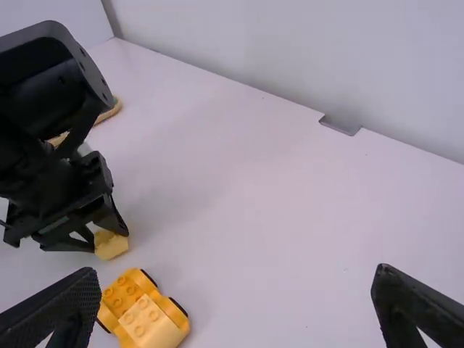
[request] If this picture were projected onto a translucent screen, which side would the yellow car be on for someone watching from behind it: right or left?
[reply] right
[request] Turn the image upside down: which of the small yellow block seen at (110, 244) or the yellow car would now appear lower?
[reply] the small yellow block
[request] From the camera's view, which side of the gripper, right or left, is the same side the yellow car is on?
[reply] left
